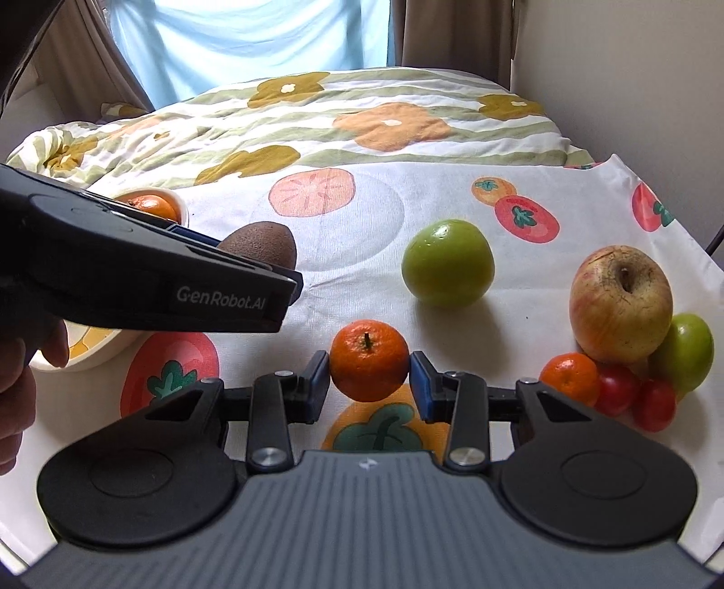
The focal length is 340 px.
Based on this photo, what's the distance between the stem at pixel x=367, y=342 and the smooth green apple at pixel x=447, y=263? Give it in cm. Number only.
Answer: 8
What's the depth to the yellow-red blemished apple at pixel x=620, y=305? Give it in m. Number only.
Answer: 0.14
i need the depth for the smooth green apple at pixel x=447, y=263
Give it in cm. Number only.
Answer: 18
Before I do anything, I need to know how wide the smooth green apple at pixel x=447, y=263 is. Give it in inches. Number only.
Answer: 2
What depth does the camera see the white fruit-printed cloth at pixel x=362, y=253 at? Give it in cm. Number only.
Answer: 25
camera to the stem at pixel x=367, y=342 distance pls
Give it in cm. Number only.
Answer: 13
